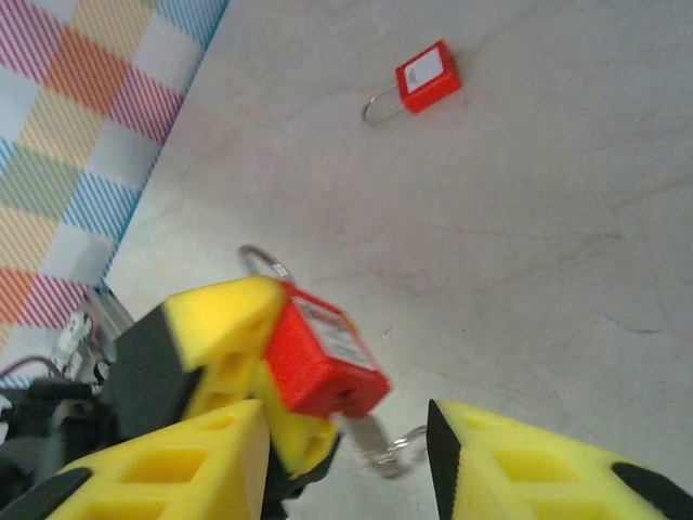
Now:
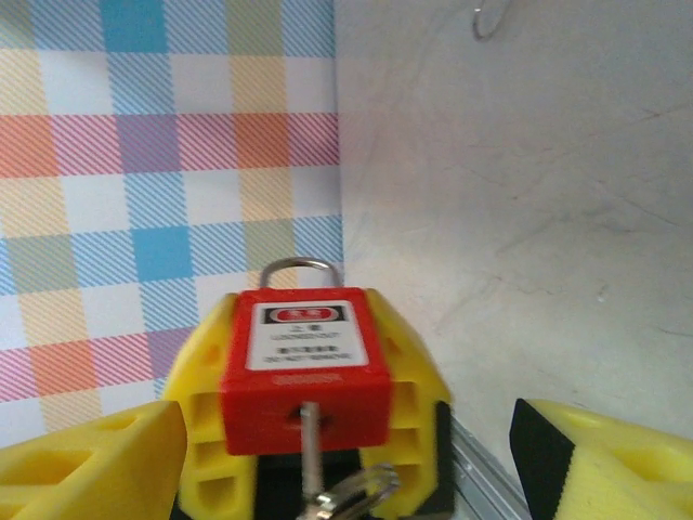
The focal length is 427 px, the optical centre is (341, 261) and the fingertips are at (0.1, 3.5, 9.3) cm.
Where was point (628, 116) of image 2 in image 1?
[444, 224]
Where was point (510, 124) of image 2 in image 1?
[362, 190]
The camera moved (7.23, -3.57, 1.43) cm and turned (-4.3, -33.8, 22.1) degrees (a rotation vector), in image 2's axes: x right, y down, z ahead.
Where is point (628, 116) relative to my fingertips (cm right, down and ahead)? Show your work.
In image 1: (444, 224)
Lens distortion: small
Corrected for the turn = (444, 224) rotated by (4.3, 33.8, -22.1) degrees = (755, 54)
Parallax in x = 755 − 628 = 127 px
Pixels from centre = 755 − 341 = 414 px
Depth = (focal length × move right − pixels from centre × move ahead) / parallax = (427 × 7.23 − 414 × 1.43) / 127 = (3087.21 − 592.02) / 127 = 2495.19 / 127 = 19.6 cm
Right of the camera ≈ 13.3 cm
Down from the camera ≈ -6.8 cm
From the fingertips = (right, down, depth) − fingertips = (13.3, -6.8, 19.6) − (0.1, 3.5, 9.3) = (13.2, -10.3, 10.3) cm
If I closed now, would that point be between the fingertips? no
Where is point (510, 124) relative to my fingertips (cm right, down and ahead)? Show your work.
In image 1: (362, 190)
Lens distortion: small
Corrected for the turn = (362, 190) rotated by (4.3, 33.8, -22.1) degrees = (606, 77)
Parallax in x = 606 − 510 = 96 px
Pixels from centre = 606 − 341 = 265 px
Depth = (focal length × move right − pixels from centre × move ahead) / parallax = (427 × 7.23 − 265 × 1.43) / 96 = (3087.21 − 378.95) / 96 = 2708.26 / 96 = 28.2 cm
Right of the camera ≈ 11.3 cm
Down from the camera ≈ -9.2 cm
From the fingertips = (right, down, depth) − fingertips = (11.3, -9.2, 28.2) − (0.1, 3.5, 9.3) = (11.2, -12.7, 18.9) cm
If I closed now, would that point be between the fingertips? no
